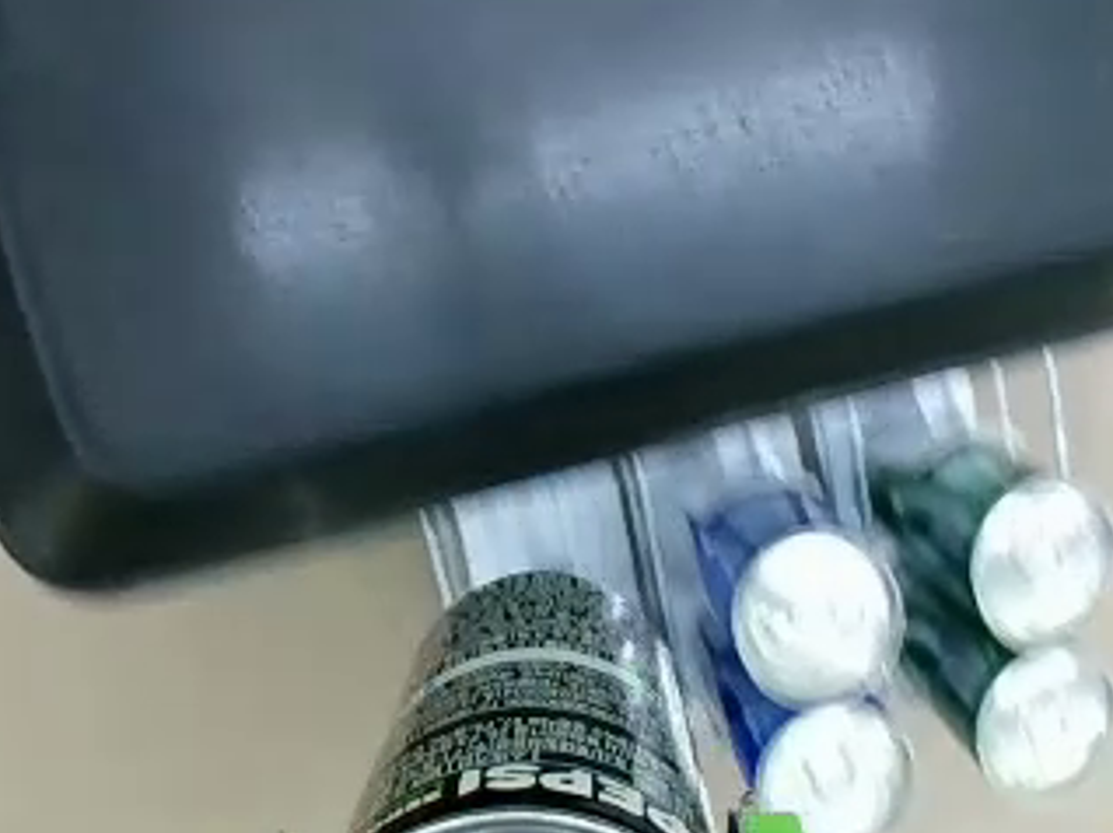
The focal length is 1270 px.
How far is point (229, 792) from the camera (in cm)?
54.1
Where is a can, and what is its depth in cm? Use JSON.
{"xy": [810, 607], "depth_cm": 36.4}
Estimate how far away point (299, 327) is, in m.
0.319
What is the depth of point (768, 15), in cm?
29.1
